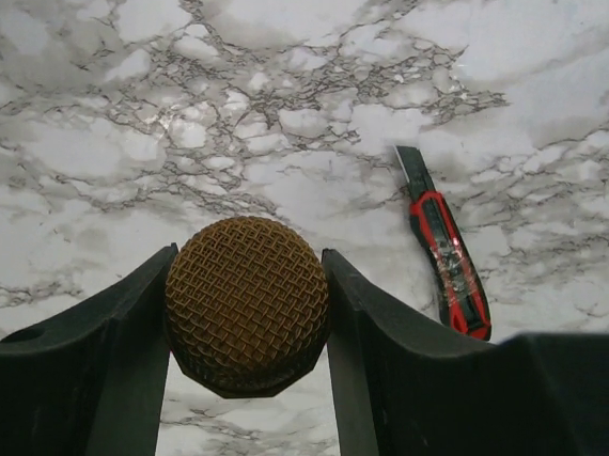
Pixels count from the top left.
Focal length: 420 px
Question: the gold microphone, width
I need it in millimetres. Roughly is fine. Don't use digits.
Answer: forty-four millimetres

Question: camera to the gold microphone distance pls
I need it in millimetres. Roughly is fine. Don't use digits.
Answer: one hundred twelve millimetres

